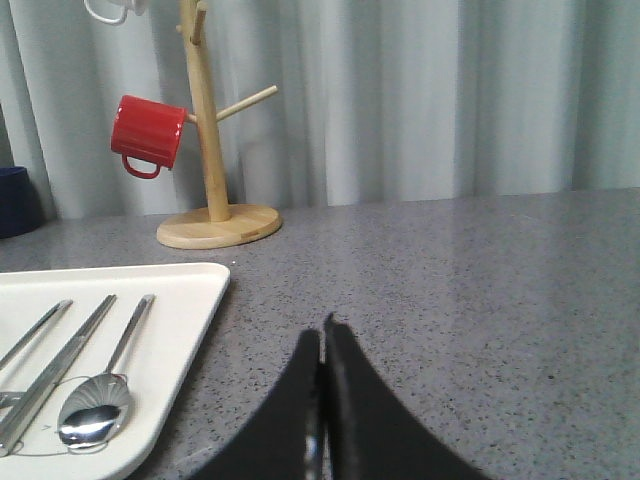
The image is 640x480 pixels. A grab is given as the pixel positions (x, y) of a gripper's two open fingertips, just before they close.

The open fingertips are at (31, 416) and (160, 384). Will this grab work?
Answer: Yes

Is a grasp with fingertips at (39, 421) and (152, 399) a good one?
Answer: Yes

